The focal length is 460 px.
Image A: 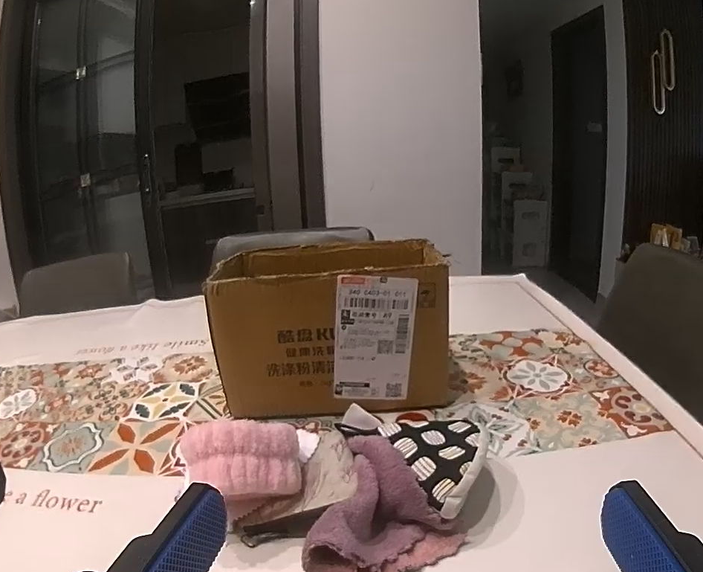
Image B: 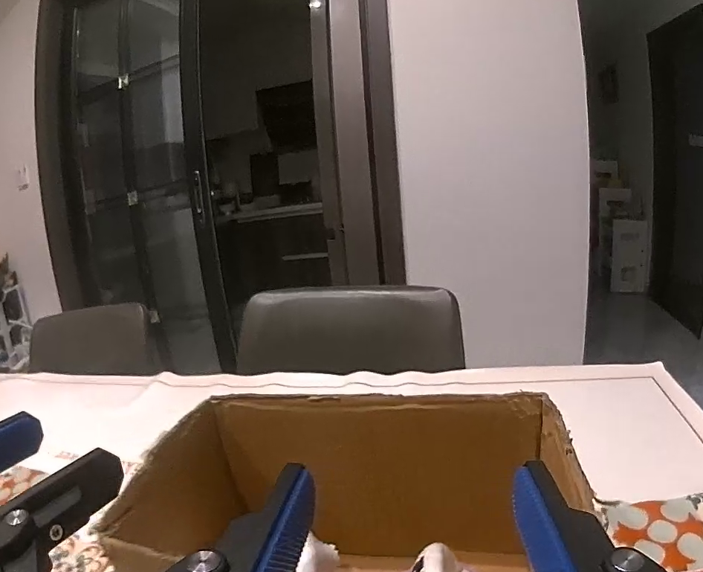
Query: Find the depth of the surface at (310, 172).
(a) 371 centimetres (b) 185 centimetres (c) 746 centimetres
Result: a
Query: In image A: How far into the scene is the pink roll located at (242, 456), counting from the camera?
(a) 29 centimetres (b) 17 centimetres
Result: a
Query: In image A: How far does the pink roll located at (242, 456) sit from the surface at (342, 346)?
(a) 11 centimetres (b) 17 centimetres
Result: b
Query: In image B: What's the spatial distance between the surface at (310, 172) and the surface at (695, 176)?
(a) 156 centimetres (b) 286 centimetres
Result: b
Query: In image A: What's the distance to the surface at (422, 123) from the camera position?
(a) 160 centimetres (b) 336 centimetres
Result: a
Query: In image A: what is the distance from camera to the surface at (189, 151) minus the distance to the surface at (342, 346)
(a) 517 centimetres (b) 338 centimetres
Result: b
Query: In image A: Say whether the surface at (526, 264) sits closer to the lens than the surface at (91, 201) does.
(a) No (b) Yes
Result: a
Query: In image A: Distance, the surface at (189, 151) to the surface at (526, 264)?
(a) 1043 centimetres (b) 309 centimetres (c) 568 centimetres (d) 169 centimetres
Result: b
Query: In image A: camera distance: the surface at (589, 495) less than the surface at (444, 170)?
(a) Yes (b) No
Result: a
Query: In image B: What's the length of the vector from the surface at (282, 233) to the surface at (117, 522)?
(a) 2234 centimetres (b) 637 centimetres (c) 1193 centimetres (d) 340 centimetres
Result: d
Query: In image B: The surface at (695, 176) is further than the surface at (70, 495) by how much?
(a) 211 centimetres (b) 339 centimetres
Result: a
